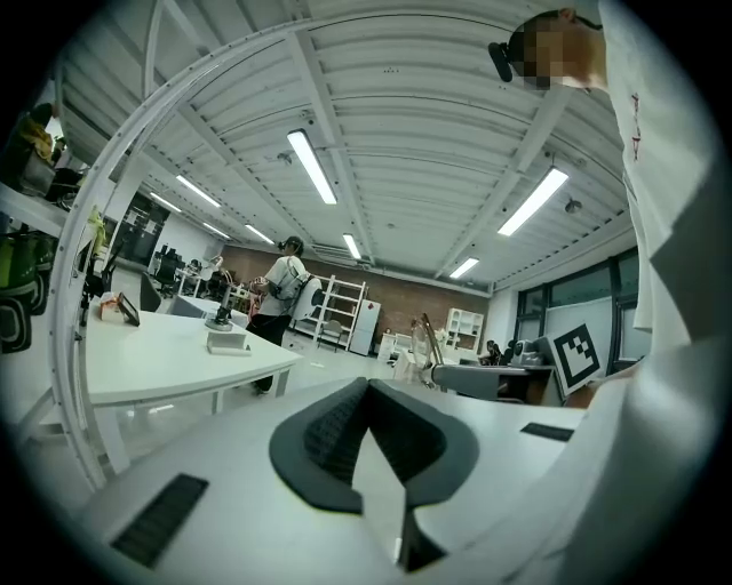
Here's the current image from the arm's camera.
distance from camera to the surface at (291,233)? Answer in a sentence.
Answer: In camera coordinates, the surface at (291,233) has a depth of 4.793 meters.
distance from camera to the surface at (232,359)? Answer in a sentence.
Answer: In camera coordinates, the surface at (232,359) has a depth of 0.500 meters.
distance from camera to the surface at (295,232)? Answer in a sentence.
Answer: In camera coordinates, the surface at (295,232) has a depth of 4.287 meters.
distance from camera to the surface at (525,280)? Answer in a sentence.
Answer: In camera coordinates, the surface at (525,280) has a depth of 3.120 meters.
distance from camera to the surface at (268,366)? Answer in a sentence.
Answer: In camera coordinates, the surface at (268,366) has a depth of 0.565 meters.
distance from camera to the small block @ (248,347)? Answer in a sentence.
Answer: In camera coordinates, the small block @ (248,347) has a depth of 0.608 meters.
